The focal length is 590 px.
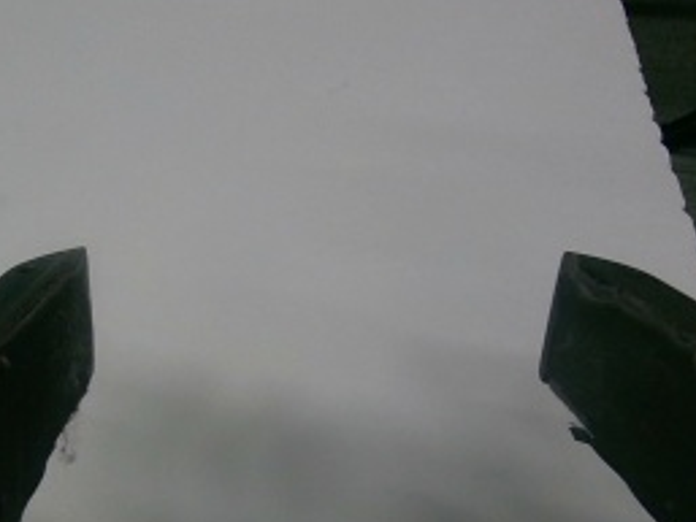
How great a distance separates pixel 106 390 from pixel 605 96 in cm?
21.0

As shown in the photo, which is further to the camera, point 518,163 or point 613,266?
point 518,163

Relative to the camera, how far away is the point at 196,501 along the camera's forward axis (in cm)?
12.1

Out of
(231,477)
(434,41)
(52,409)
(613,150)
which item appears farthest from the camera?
(434,41)

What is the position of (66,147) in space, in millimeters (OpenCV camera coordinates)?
(-104, -42, 205)

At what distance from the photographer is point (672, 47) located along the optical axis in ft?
5.544

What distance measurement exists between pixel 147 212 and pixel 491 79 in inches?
5.87

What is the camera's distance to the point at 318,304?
0.525 feet

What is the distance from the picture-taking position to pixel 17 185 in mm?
189

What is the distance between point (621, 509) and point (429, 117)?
14.5 cm

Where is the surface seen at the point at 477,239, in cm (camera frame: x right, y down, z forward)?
(3.7, -0.6, 18.1)

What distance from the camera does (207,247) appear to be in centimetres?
17.3

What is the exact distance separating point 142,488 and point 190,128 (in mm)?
139

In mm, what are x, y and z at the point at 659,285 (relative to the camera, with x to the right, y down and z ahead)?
(42, 3, 88)

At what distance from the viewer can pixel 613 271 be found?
91 mm

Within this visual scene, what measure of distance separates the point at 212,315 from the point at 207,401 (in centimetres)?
2.6

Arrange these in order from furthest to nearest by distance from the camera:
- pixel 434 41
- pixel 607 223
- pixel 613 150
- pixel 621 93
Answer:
1. pixel 434 41
2. pixel 621 93
3. pixel 613 150
4. pixel 607 223

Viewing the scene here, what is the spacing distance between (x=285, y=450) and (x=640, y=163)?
155 millimetres

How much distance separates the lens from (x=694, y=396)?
0.073 metres

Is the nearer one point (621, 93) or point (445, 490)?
point (445, 490)

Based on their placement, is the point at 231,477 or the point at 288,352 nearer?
the point at 231,477

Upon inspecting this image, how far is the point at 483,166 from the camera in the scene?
0.206 meters

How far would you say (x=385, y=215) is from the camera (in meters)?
0.186
